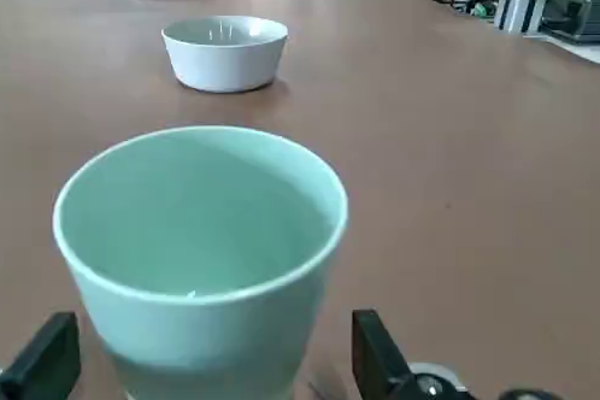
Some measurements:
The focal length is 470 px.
In the gripper's forward direction, the gap from the tips to the green cup measures 0.022 metres.
In the plane normal to the approach direction, the tool must move to align with the green cup by 0.008 metres left and 0.008 metres up.
